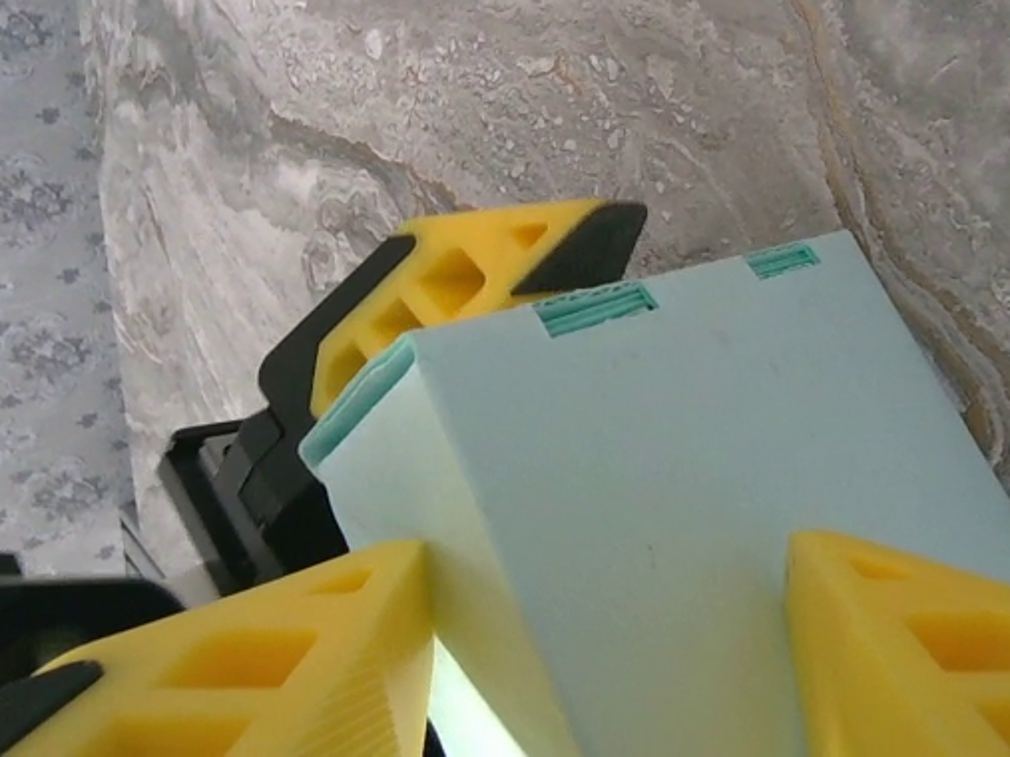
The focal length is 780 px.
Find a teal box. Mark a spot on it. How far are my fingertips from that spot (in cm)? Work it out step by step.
Where the fingertips would meet: at (613, 574), depth ≈ 9.3 cm
Teal box: at (608, 457), depth ≈ 9.4 cm
Ahead = object depth - fingertip depth = 9.4 - 9.3 = 0.1 cm
Right of the fingertips ≈ -0.1 cm
Down from the fingertips ≈ -1.4 cm
Total distance = √(ahead² + right² + down²) = √(0.1² + (-0.1)² + (-1.4)²) = 1.4 cm
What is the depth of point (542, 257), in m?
0.127
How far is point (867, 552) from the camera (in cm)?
8.4
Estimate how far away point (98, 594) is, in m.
0.110
